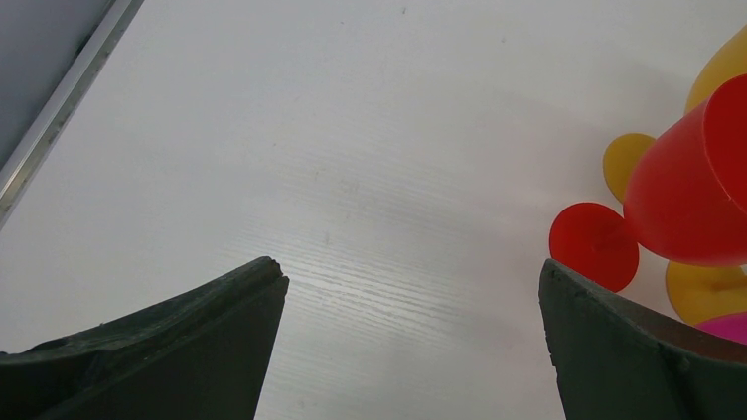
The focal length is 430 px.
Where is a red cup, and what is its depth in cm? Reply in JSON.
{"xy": [743, 171], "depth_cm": 22.2}
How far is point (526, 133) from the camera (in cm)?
35.6
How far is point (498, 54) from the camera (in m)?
0.376
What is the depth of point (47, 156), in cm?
29.3
